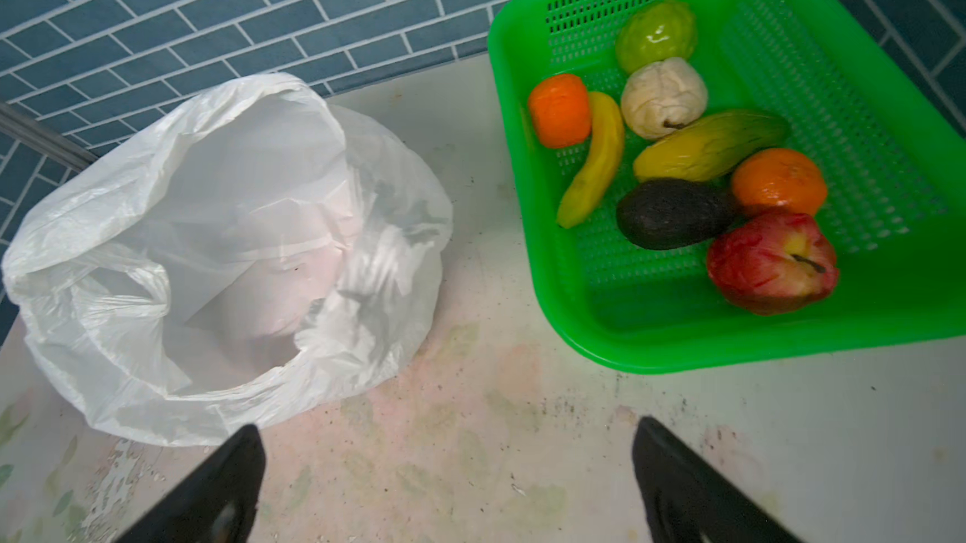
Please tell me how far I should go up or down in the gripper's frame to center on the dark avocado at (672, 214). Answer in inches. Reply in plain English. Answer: The gripper's vertical error to the dark avocado at (672, 214), expressed in its own frame, is 1.7 inches down.
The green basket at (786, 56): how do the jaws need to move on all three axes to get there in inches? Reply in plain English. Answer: Along the gripper's own axes, the green basket at (786, 56) is offset from the fingertips by 12.2 inches right, 2.5 inches up and 11.6 inches forward.
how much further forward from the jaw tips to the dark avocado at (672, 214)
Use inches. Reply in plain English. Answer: Along the gripper's pointing direction, the dark avocado at (672, 214) lies ahead of the fingertips by 8.4 inches.
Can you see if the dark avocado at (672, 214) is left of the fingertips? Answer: No.
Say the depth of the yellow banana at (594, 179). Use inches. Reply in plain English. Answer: The depth of the yellow banana at (594, 179) is 14.2 inches.
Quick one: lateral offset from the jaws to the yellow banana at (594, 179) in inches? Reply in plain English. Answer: The lateral move that lines the hand up with the yellow banana at (594, 179) is 6.0 inches right.
